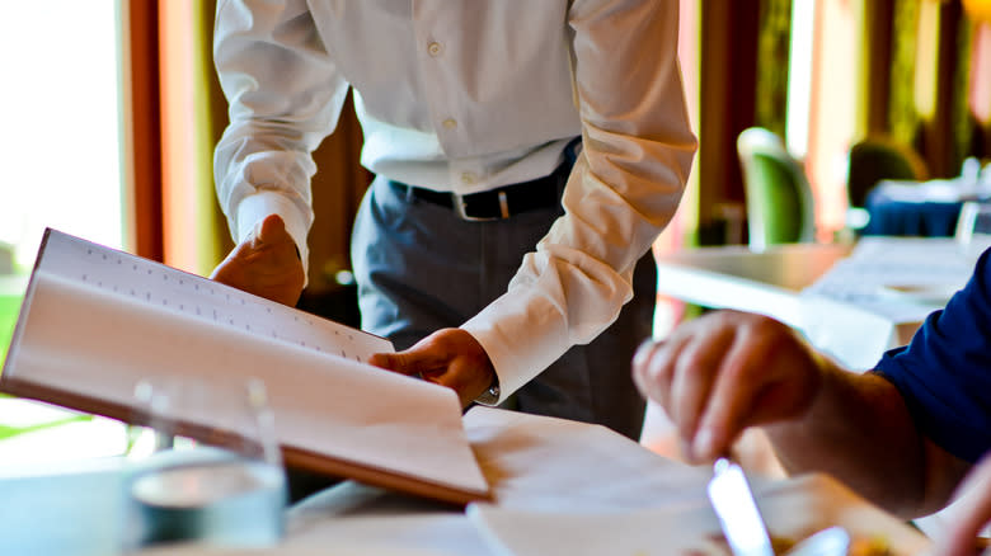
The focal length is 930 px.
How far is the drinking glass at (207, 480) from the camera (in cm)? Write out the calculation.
Endpoints: (253, 380), (252, 547)
Physical size ≈ 8.2 cm
Apparent size = √((253 - 252)² + (547 - 380)²) = 167 px
Depth = focal length · physical size / apparent size = 930 · 8.2 / 167 = 45.7 cm
